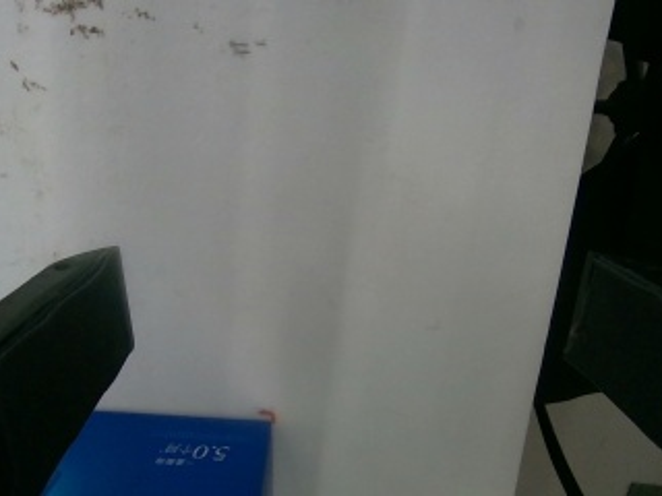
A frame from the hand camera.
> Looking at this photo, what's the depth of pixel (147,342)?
9.1 inches or so.
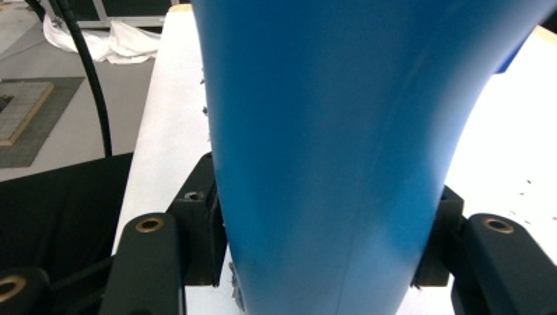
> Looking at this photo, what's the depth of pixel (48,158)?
46.1 inches or so.
